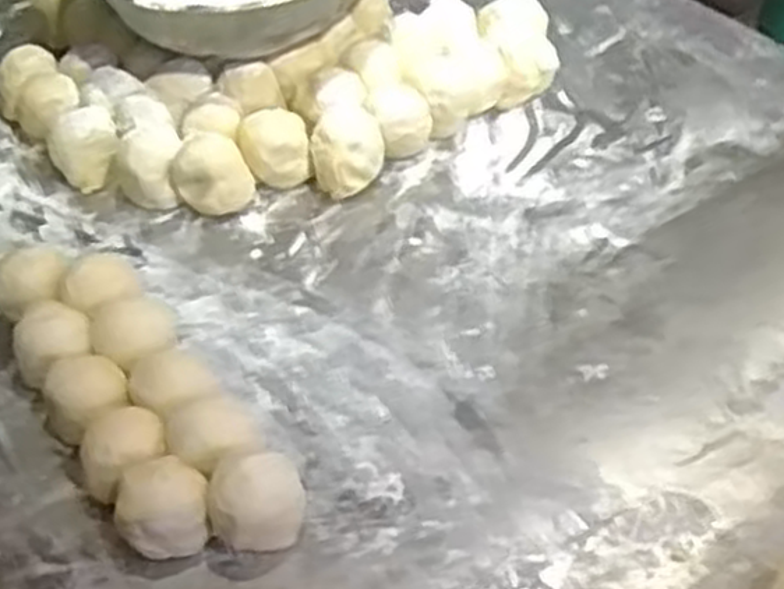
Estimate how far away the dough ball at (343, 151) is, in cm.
78.2
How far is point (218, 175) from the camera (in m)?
0.753
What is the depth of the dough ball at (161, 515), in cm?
58.7
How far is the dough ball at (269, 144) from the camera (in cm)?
79.5
